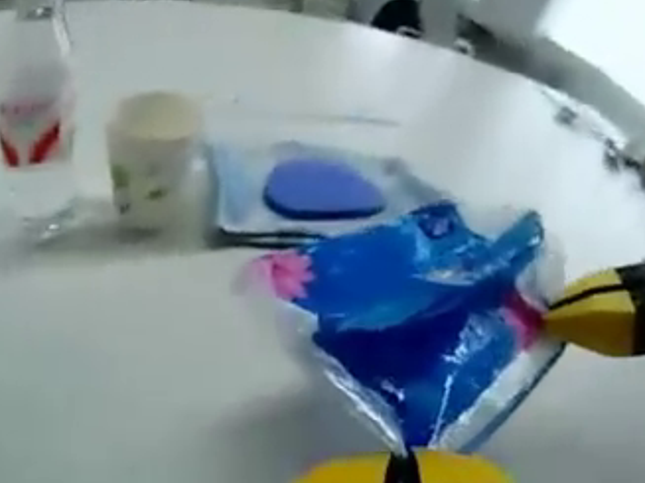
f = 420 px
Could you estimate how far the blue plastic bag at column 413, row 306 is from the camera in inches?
6.0 inches from the camera.
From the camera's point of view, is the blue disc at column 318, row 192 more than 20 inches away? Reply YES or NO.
NO
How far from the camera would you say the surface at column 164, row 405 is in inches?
Estimated at 7.9 inches.
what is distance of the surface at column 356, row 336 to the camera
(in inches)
Around 5.5 inches.
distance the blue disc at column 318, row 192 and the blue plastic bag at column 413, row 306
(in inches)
About 8.6 inches apart.
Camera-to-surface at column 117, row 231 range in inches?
Roughly 11.0 inches from the viewpoint.
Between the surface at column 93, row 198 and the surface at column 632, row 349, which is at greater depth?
Looks like the surface at column 93, row 198.
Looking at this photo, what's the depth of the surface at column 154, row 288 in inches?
Approximately 10.0 inches.
